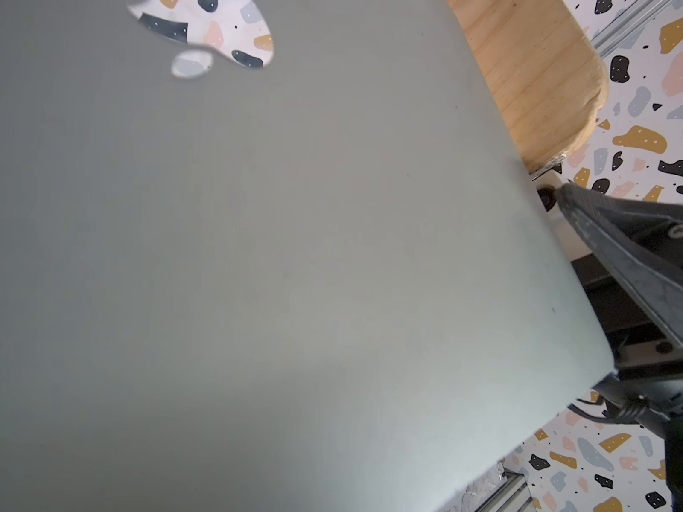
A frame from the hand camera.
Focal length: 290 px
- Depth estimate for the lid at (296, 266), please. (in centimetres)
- Around 5.8 centimeters
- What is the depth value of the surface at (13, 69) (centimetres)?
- Around 5.6 centimeters
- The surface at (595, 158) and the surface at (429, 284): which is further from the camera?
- The surface at (595, 158)
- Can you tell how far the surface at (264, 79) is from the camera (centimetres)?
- Around 7.9 centimeters
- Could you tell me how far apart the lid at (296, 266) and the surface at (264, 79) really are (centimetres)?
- Around 5.2 centimeters
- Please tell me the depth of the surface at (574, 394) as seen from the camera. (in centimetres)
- Around 8.6 centimeters
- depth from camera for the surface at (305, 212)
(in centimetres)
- Around 6.5 centimeters
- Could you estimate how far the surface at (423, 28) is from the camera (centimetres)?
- Around 14.4 centimeters
